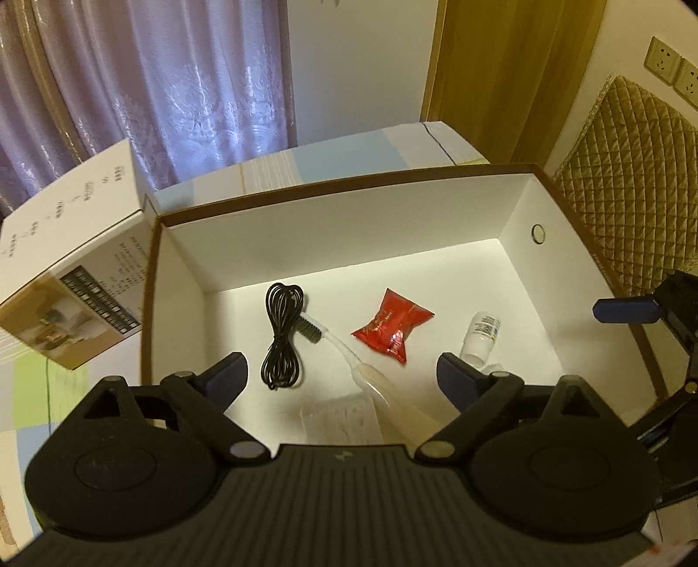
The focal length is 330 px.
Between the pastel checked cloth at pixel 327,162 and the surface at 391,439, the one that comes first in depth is the surface at 391,439.
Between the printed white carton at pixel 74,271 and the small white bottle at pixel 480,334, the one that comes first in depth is the printed white carton.
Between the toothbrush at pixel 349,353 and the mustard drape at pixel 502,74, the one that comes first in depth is the toothbrush.
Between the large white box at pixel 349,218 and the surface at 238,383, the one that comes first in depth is the surface at 238,383.
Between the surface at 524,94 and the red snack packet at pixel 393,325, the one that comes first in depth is the red snack packet at pixel 393,325.
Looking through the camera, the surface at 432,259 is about 13.3 inches away.
